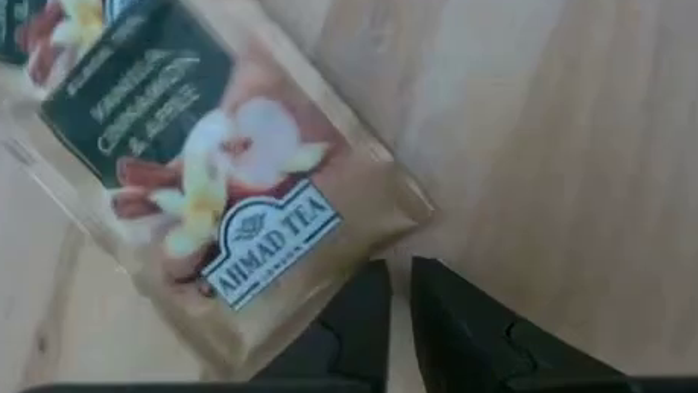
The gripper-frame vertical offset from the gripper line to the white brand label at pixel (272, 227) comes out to 0.8 centimetres up.
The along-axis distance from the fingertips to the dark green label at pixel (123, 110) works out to 1.8 centimetres.
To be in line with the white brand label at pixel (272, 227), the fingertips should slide 2.7 centimetres left.
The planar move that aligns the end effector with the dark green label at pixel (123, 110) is 6.3 centimetres left and 3.2 centimetres up.
